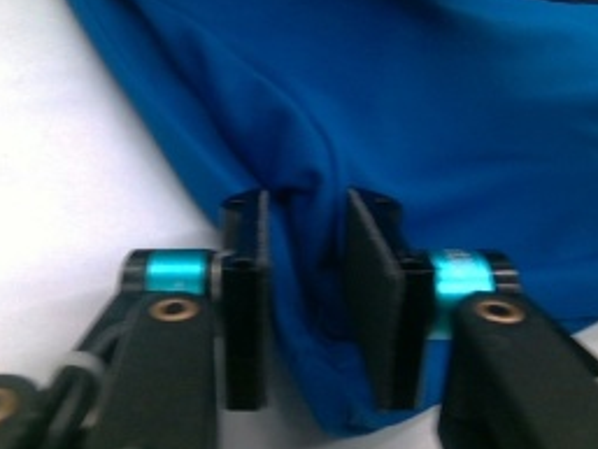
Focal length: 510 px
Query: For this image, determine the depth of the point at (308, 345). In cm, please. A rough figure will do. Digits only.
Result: 10
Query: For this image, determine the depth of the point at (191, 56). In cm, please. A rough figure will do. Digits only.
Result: 13
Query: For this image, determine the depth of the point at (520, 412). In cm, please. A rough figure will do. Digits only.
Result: 6
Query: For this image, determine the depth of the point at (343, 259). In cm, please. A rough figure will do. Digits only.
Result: 11
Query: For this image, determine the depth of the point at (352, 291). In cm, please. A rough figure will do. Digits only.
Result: 10
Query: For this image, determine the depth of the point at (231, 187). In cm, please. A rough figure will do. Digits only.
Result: 11
